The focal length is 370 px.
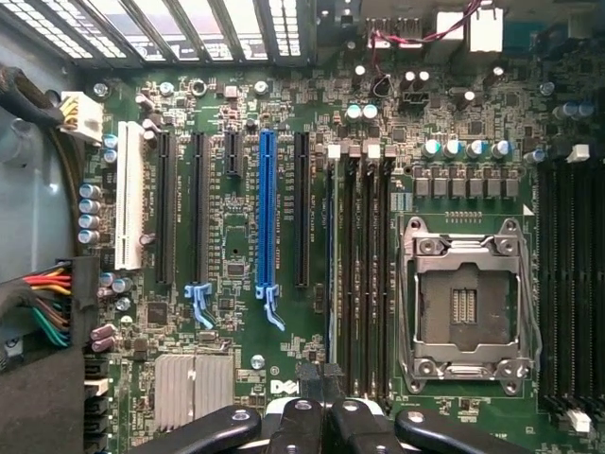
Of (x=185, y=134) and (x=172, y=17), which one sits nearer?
(x=172, y=17)

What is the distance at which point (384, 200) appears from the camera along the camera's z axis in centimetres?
22.1

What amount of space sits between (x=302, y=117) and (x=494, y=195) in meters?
0.122

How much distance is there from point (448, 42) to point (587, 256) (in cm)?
14.7

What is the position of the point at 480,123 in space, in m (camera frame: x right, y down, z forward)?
(0.107, -0.065, 0.222)

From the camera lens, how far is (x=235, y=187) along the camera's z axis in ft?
0.744

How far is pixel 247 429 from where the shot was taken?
83 millimetres

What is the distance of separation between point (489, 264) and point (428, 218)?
0.042 m

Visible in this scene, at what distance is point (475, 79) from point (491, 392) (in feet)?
0.615

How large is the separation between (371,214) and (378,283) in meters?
0.041

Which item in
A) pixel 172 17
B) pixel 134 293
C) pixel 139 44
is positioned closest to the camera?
pixel 172 17

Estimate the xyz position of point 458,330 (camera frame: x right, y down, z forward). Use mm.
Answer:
(92, 58, 217)

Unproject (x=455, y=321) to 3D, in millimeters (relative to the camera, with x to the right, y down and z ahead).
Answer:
(90, 53, 218)

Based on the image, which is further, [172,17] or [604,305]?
[604,305]

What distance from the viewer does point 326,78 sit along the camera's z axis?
8.93 inches

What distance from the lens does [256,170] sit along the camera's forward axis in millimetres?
227

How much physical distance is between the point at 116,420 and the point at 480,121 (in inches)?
11.27

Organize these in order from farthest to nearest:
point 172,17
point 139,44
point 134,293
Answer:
point 134,293
point 139,44
point 172,17

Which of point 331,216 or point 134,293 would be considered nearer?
point 331,216

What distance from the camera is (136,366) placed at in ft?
0.741

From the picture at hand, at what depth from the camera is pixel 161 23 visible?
0.608 feet

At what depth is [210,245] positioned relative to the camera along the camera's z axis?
0.743 feet

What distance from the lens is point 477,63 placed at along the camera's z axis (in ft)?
0.687
